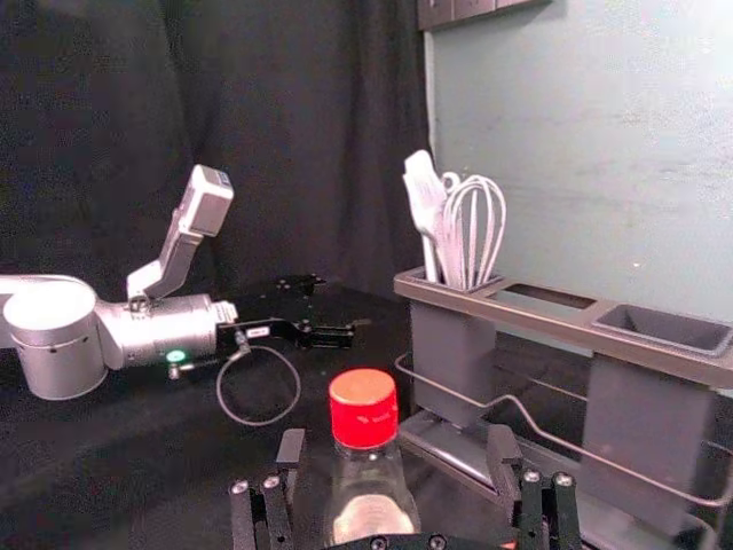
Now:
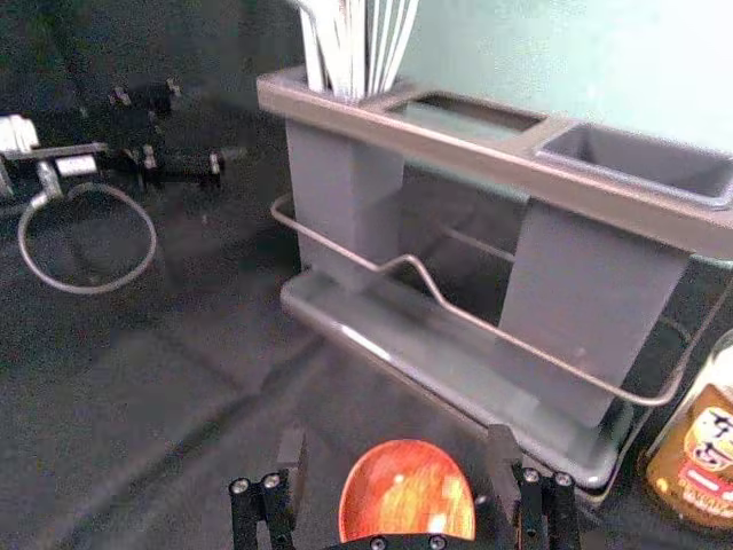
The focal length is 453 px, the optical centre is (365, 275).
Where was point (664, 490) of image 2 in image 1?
out of view
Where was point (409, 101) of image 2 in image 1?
[499, 290]
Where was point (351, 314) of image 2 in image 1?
[457, 447]
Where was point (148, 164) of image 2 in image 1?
[306, 332]
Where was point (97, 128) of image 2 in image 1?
[272, 307]
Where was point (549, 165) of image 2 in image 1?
[602, 331]
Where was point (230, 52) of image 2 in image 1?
[330, 238]
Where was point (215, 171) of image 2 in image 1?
[350, 337]
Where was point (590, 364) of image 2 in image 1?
[660, 477]
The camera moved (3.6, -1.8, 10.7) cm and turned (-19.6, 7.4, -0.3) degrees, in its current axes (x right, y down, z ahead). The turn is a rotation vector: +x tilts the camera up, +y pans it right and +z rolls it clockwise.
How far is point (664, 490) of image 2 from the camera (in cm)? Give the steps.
Match in image 1: out of view, so can't triangulate
Depth ≈ 21.1 cm
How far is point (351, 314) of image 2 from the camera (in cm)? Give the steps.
Match in image 1: (457, 447)
Lens distortion: small
Without the rotation = (457, 447) rotated by (19.6, -7.4, 0.3) degrees = (392, 283)
Disparity in x = 392 − 351 = 41 px
Pixels from centre = 392 − 365 = 27 px
Depth = (focal length × move right − pixels from centre × move ahead) ÷ disparity = (453 × 3.6 − 27 × 10.7) ÷ 41 = (1630.8 − 288.9) ÷ 41 = 1341.9 ÷ 41 = 32.7 cm
